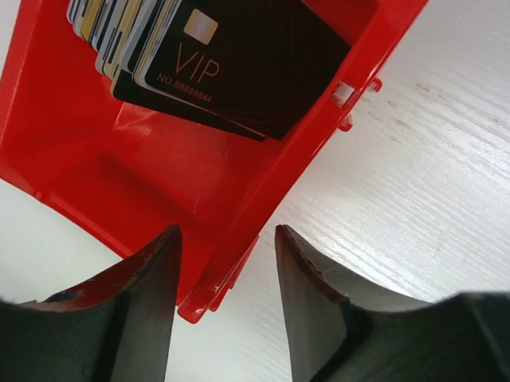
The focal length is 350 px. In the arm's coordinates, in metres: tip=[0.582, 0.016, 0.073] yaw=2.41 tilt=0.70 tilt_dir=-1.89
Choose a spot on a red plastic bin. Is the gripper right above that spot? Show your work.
Red plastic bin: pixel (135, 170)
Where the gripper would land: (227, 230)
Error right in the picture ~ -0.084 m
Error up in the picture ~ 0.012 m
Picture right, in the arm's axes = (cos(yaw), sin(yaw)) = (cos(2.41), sin(2.41)) = (-0.744, 0.668)
Picture up, in the arm's axes = (-sin(yaw), cos(yaw)) = (-0.668, -0.744)
Move = error right * picture right + error up * picture up = -0.084 * (-0.744, 0.668) + 0.012 * (-0.668, -0.744) = (0.054, -0.065) m
New position = tip + move = (0.582, 0.016) + (0.054, -0.065) = (0.636, -0.049) m
Distance to move = sqrt(0.054**2 + (-0.065)**2) = 0.085 m
Lined up (within 0.02 m)? 0.085 >= 0.02, so no
